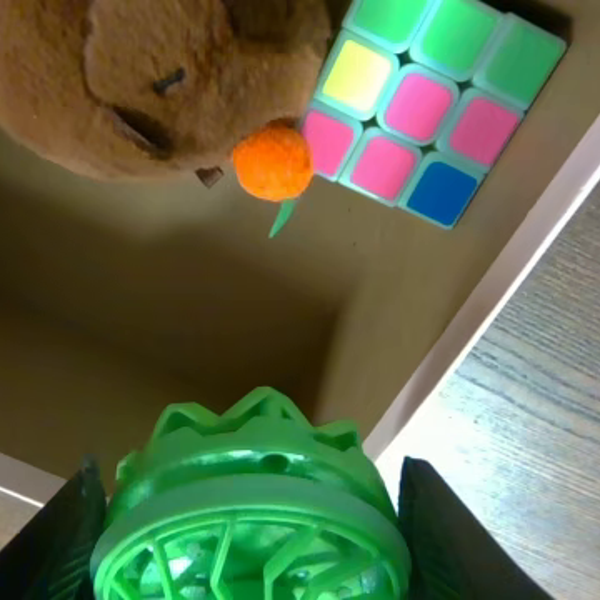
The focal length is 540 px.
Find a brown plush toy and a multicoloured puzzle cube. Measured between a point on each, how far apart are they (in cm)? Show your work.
Brown plush toy: pixel (130, 85), depth ≈ 13.4 cm
Multicoloured puzzle cube: pixel (439, 69), depth ≈ 14.5 cm
Difference in the image plane ≈ 8.2 cm
Depth difference = 14.5 − 13.4 = 1.1 cm
Straight-line distance = √(difference in the image plane² + depth difference²) = √(8.2² + 1.1²) = 8.3 cm
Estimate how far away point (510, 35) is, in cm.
14.1
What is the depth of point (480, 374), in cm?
24.9
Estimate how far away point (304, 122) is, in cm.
15.5
